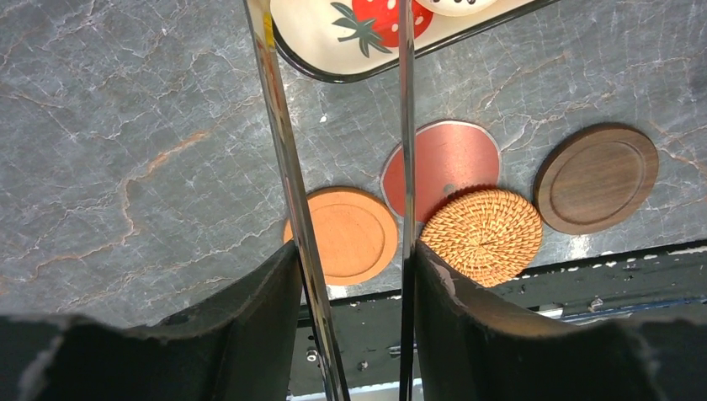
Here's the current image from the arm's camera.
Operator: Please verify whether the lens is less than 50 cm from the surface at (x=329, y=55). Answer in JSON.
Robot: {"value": true}
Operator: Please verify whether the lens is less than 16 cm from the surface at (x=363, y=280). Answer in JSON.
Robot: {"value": false}
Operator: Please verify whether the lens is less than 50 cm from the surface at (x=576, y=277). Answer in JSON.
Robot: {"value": true}
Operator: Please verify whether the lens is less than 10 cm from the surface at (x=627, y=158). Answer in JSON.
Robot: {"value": false}
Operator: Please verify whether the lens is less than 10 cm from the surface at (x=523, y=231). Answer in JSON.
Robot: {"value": false}
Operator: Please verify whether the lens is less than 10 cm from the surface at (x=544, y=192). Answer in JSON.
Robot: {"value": false}
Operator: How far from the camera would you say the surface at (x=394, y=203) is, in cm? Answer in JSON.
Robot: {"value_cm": 27.6}
